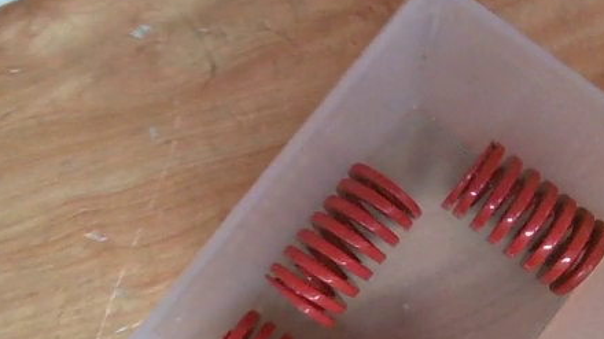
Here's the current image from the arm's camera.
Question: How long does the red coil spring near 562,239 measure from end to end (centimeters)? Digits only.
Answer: 5.0

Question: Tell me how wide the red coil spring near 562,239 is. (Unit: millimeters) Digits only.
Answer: 27

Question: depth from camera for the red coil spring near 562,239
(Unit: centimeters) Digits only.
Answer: 17.5

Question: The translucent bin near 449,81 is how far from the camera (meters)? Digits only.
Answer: 0.174

